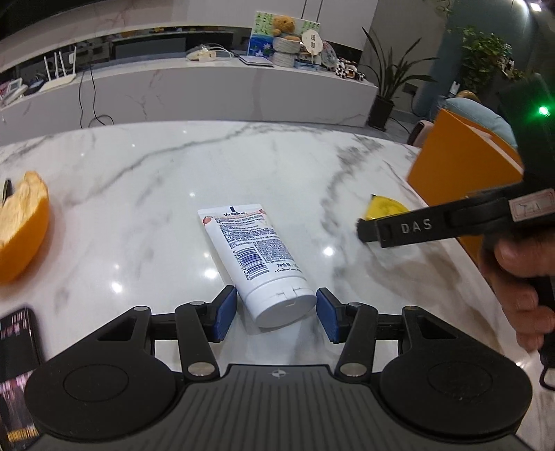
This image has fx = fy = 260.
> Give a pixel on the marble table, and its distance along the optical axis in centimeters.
column 173, row 167, 26 centimeters
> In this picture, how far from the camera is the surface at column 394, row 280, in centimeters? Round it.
21 centimeters
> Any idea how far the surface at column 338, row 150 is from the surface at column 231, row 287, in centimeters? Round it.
28 centimeters
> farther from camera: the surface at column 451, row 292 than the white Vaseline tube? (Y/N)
Y
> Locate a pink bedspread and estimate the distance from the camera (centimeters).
Not in frame
